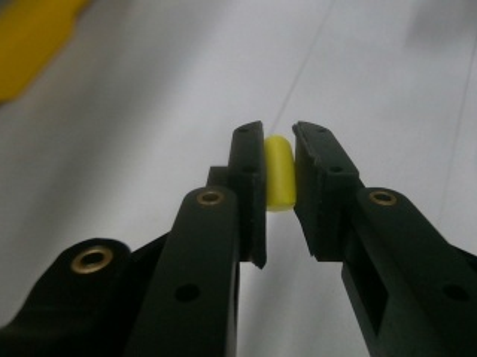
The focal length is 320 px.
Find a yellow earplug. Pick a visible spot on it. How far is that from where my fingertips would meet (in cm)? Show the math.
Where the fingertips would meet: pixel (270, 164), depth ≈ 10.8 cm
Yellow earplug: pixel (279, 158), depth ≈ 10.2 cm
Forward = object depth - fingertip depth = 10.2 - 10.8 = -0.6 cm
Right of the fingertips ≈ 0.3 cm
Down from the fingertips ≈ -0.2 cm
Total distance = √(forward² + right² + down²) = √((-0.6)² + 0.3² + (-0.2)²) = 0.7 cm
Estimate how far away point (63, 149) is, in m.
0.158
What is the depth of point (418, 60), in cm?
19.2
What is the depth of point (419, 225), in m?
0.069
